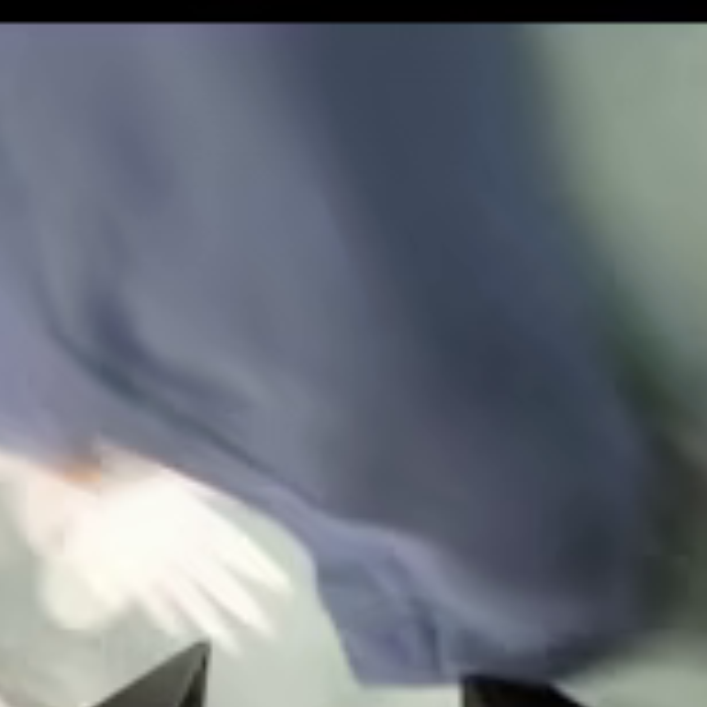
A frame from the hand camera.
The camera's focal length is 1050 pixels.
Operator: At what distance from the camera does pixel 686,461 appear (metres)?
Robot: 0.132
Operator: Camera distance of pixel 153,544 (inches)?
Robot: 9.2
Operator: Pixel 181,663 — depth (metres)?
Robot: 0.174
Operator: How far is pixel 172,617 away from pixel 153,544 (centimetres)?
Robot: 2.8
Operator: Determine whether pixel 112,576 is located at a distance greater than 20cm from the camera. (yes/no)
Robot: Yes
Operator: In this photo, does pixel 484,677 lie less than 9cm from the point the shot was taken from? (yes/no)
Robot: No
